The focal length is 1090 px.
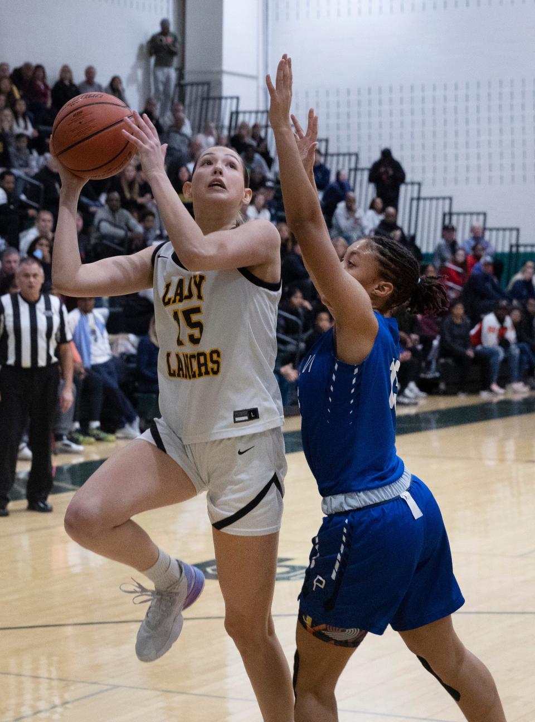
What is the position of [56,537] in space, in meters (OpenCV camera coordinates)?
(-1.27, 1.06, 6.53)

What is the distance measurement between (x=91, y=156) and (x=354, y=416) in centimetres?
122

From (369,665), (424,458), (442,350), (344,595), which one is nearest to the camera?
(344,595)

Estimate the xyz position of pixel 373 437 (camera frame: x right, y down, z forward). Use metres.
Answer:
(0.27, 0.19, 2.75)

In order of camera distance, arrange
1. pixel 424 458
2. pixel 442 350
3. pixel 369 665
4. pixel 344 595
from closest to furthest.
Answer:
pixel 344 595 < pixel 369 665 < pixel 424 458 < pixel 442 350

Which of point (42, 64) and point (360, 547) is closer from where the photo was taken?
point (360, 547)

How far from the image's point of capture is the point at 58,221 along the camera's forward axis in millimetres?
3129

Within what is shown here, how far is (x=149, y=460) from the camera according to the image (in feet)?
10.3

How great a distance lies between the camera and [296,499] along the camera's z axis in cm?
762

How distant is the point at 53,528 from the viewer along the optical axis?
675 cm

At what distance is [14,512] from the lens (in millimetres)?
7250

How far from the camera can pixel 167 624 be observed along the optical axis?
3.34 m

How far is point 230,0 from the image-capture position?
61.9ft

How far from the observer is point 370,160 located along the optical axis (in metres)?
19.6

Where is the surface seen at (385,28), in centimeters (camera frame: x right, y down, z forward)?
(212, -594, 1942)

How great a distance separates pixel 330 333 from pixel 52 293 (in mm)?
7414

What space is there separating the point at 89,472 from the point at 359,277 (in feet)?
19.4

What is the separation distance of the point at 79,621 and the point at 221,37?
50.2 feet

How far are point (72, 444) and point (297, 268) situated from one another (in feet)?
15.3

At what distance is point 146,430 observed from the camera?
3.23 metres

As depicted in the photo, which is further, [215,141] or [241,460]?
[215,141]

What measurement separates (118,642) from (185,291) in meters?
1.99

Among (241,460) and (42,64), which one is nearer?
(241,460)
